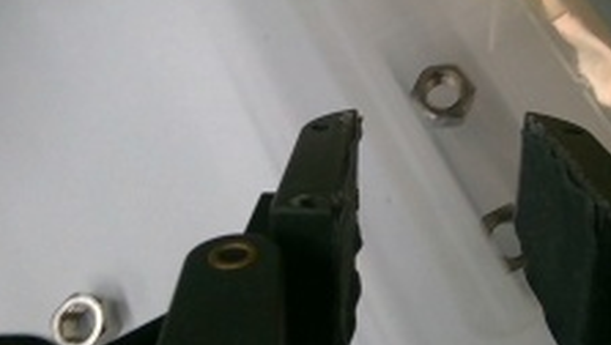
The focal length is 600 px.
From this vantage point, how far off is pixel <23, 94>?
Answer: The camera is 291 millimetres from pixel <23, 94>.
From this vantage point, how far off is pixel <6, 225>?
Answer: The camera is 276 millimetres from pixel <6, 225>.
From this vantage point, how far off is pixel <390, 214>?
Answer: The camera is 238 millimetres from pixel <390, 214>.
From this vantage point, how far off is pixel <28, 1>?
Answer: The camera is 304 millimetres from pixel <28, 1>.
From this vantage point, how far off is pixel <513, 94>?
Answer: The camera is 237 millimetres from pixel <513, 94>.
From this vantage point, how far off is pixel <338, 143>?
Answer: The camera is 93 millimetres from pixel <338, 143>.
